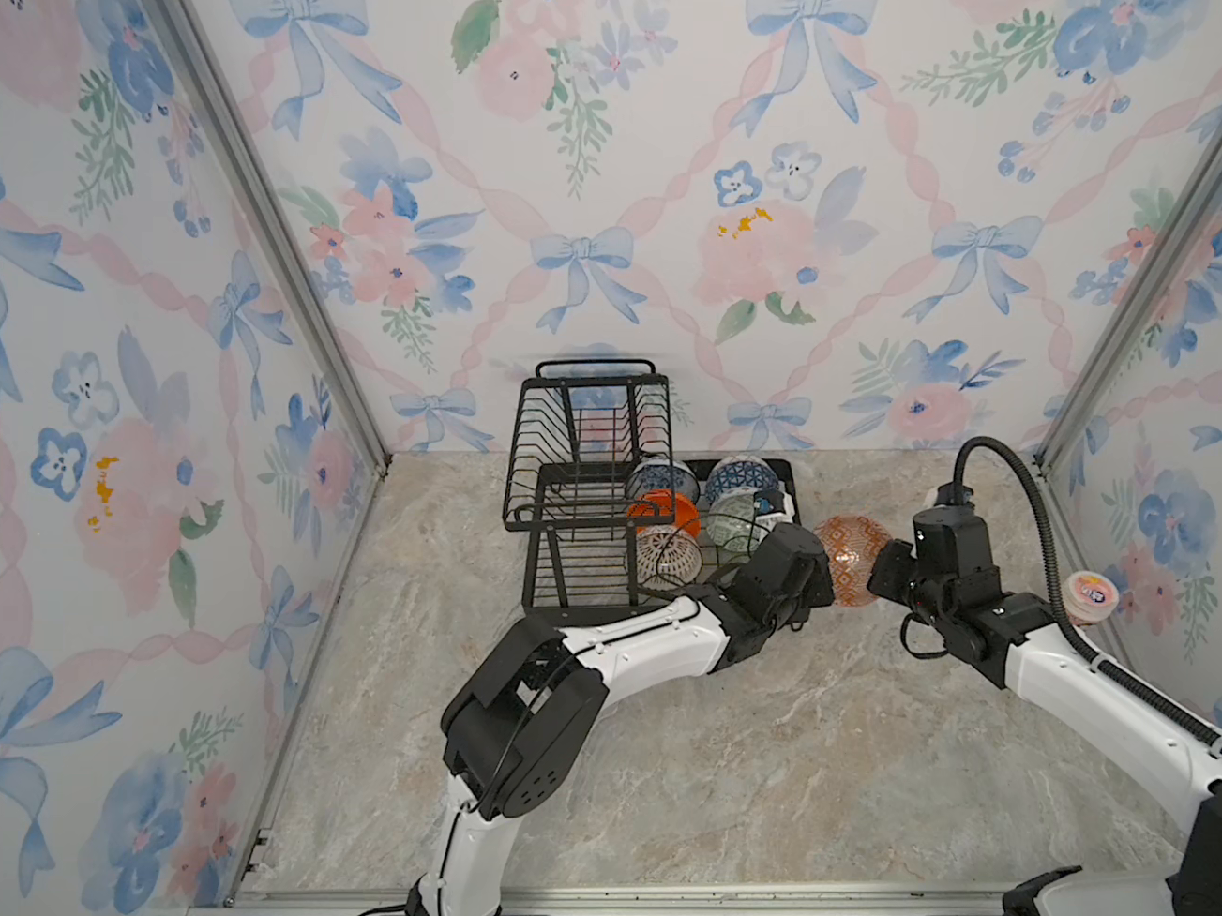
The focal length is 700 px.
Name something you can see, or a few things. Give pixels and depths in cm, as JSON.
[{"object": "blue floral bowl", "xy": [657, 473], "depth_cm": 112.0}, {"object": "blue triangle pattern bowl", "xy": [740, 471], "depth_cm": 112.6}, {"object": "orange plastic bowl", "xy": [656, 509], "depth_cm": 80.8}]
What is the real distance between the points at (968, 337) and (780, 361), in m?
0.287
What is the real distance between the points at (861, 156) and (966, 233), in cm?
19.2
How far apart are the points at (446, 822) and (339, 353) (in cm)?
77.8
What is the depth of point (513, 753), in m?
0.510
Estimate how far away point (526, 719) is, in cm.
54.0
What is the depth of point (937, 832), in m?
0.838
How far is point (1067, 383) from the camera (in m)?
1.138
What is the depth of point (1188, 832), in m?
0.443
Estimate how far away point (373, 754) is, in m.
0.896
